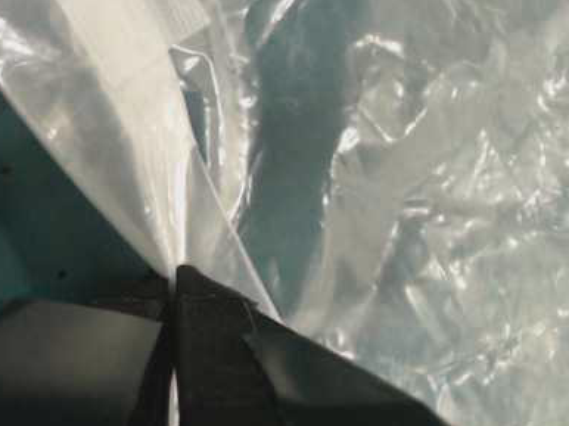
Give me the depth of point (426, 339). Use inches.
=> 7.8 inches
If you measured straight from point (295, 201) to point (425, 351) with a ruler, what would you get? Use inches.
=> 1.7 inches
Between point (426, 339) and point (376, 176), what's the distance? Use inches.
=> 1.4 inches
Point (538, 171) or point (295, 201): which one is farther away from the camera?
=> point (538, 171)
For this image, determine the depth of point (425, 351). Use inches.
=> 7.8 inches
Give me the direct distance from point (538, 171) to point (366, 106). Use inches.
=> 1.8 inches
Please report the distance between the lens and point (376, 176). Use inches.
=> 7.7 inches
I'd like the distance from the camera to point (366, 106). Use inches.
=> 7.6 inches
